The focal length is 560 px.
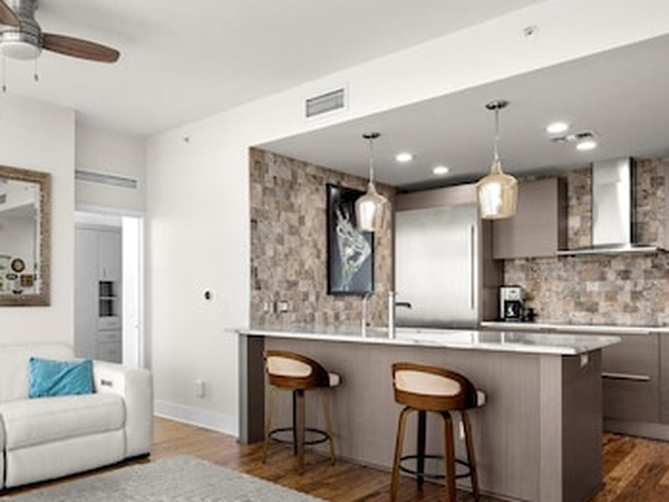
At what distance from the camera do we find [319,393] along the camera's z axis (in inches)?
167

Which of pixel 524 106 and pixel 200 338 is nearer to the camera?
pixel 524 106

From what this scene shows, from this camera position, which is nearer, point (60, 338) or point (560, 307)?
point (60, 338)

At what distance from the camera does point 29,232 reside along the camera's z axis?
4.23 metres

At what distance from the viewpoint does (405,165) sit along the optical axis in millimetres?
5887

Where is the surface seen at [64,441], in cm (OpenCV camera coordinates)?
(-173, 123, 328)

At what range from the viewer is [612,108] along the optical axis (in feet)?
14.3

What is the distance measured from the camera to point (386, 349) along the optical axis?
399cm

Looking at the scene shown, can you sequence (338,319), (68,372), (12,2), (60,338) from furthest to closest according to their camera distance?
(338,319), (60,338), (68,372), (12,2)

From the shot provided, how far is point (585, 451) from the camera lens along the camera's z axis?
3.52 meters

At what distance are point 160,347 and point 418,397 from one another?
301 centimetres

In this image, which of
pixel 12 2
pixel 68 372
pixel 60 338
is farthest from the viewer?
pixel 60 338

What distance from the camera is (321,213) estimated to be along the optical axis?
5666 millimetres

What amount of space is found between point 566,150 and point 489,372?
9.00ft

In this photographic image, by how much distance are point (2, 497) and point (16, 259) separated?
6.37 feet

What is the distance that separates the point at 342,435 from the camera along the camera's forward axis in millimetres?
4103

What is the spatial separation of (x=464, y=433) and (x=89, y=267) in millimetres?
5795

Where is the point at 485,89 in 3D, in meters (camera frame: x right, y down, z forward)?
(0.88, -0.97, 3.78)

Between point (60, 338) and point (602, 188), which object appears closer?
point (60, 338)

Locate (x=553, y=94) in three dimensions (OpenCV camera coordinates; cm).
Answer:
(133, -97, 399)

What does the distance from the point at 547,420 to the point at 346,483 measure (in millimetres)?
1228

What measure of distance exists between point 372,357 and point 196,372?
1865 mm

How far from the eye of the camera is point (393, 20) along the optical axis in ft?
11.7
